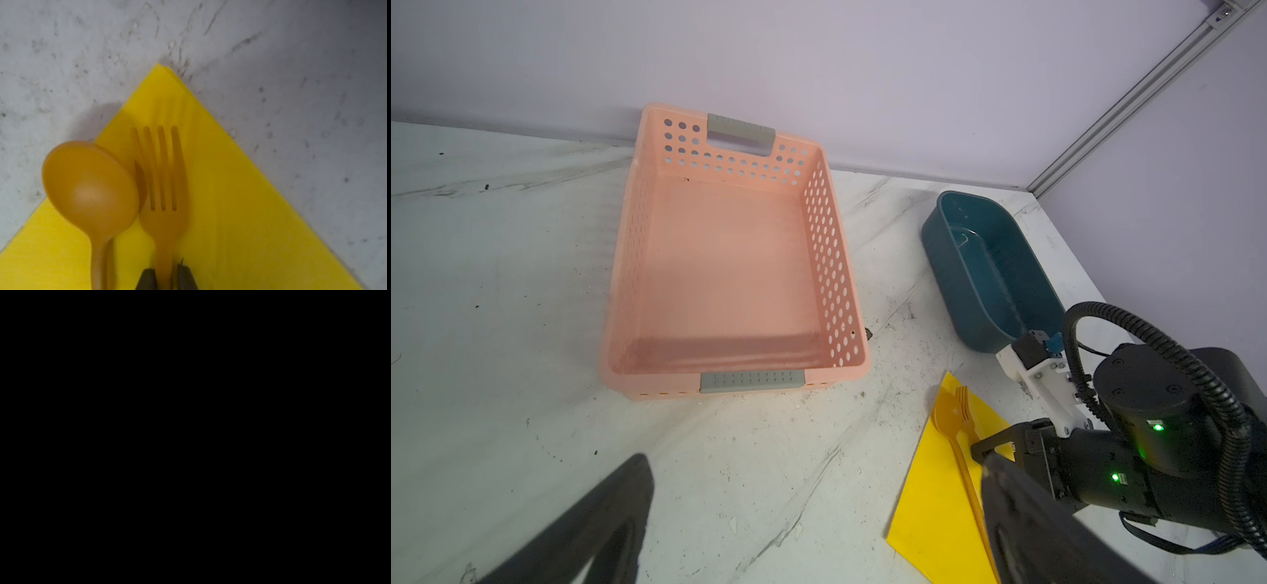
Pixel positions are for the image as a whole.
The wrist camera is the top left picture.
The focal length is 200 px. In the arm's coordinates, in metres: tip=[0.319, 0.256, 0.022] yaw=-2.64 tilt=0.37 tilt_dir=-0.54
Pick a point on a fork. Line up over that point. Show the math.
Fork: at (161, 212)
Spot straight below the gripper: (161, 279)
Error right in the image ≈ 0.001 m
Error up in the image ≈ 0.031 m
Image right, in the arm's axes = (cos(yaw), sin(yaw)) = (cos(-2.64), sin(-2.64)) = (-0.877, -0.481)
Image up, in the arm's axes = (-sin(yaw), cos(yaw)) = (0.481, -0.877)
Move = error right × image right + error up × image up = 0.001 × (-0.877, -0.481) + 0.031 × (0.481, -0.877) = (0.014, -0.028) m
Goal = tip + move = (0.319, 0.256) + (0.014, -0.028) = (0.333, 0.228) m
Distance to move = √(0.014² + (-0.028)²) = 0.031 m
Lined up before the move (within 0.02 m)? 0.031 ≥ 0.02, so no
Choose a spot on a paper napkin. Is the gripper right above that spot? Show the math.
Paper napkin: at (238, 237)
Spot straight below the gripper: (161, 279)
Error right in the image ≈ 0.033 m
Error up in the image ≈ 0.022 m
Image right, in the arm's axes = (cos(yaw), sin(yaw)) = (cos(-2.64), sin(-2.64)) = (-0.877, -0.481)
Image up, in the arm's axes = (-sin(yaw), cos(yaw)) = (0.481, -0.877)
Move = error right × image right + error up × image up = 0.033 × (-0.877, -0.481) + 0.022 × (0.481, -0.877) = (-0.018, -0.035) m
Goal = tip + move = (0.319, 0.256) + (-0.018, -0.035) = (0.301, 0.221) m
Distance to move = √((-0.018)² + (-0.035)²) = 0.039 m
Lined up (within 0.02 m)? 0.039 ≥ 0.02, so no
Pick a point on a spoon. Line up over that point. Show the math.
Spoon: at (91, 191)
Spot straight below the gripper: (161, 279)
Error right in the image ≈ -0.026 m
Error up in the image ≈ 0.042 m
Image right, in the arm's axes = (cos(yaw), sin(yaw)) = (cos(-2.64), sin(-2.64)) = (-0.877, -0.481)
Image up, in the arm's axes = (-sin(yaw), cos(yaw)) = (0.481, -0.877)
Move = error right × image right + error up × image up = -0.026 × (-0.877, -0.481) + 0.042 × (0.481, -0.877) = (0.043, -0.024) m
Goal = tip + move = (0.319, 0.256) + (0.043, -0.024) = (0.362, 0.232) m
Distance to move = √(0.043² + (-0.024)²) = 0.049 m
Lined up before the move (within 0.02 m)? 0.049 ≥ 0.02, so no
